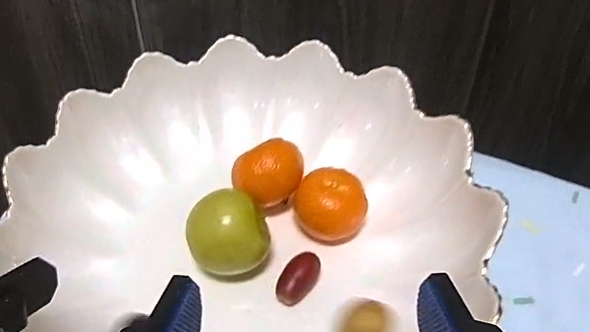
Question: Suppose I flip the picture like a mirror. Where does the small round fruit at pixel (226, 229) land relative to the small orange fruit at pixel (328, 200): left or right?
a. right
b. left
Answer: a

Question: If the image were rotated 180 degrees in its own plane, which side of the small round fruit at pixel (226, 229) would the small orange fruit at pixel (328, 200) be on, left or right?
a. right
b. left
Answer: b

